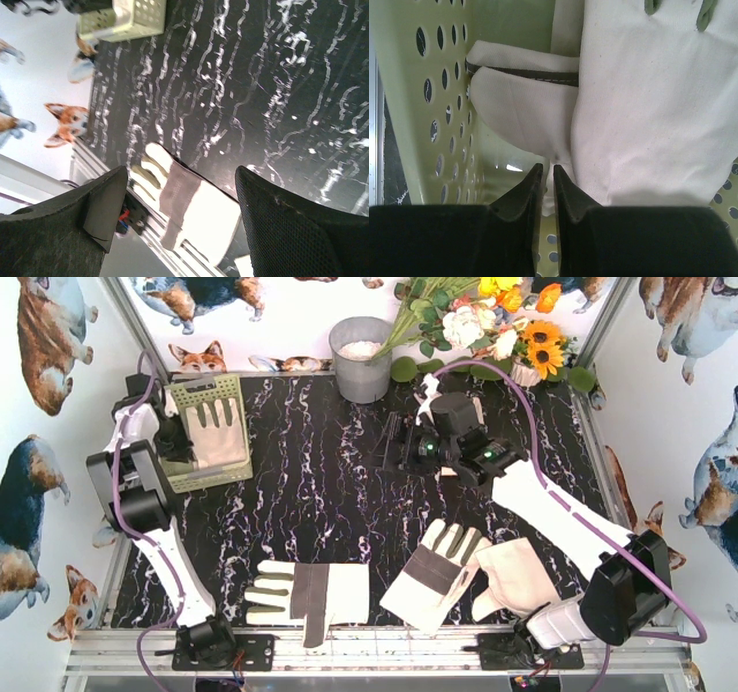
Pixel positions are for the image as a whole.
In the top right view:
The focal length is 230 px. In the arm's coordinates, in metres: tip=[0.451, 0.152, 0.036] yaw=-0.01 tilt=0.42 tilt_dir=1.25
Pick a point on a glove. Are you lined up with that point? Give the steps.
Glove: pixel (646, 104)
Going straight down, the gripper lands at: (547, 166)
Offset right in the picture ≈ 0.059 m
Offset up in the picture ≈ 0.044 m
Picture right, in the arm's axes = (cos(yaw), sin(yaw)) = (cos(-0.01), sin(-0.01)) = (1.000, -0.010)
Picture up, in the arm's axes = (-sin(yaw), cos(yaw)) = (0.010, 1.000)
Move = offset right · picture right + offset up · picture up = 0.059 · (1.000, -0.010) + 0.044 · (0.010, 1.000) = (0.059, 0.043) m
New position = tip + move = (0.451, 0.152) + (0.059, 0.043) = (0.510, 0.195) m
Distance to move = √(0.059² + 0.043²) = 0.073 m
Lined up (within 0.02 m)? 0.073 ≥ 0.02, so no
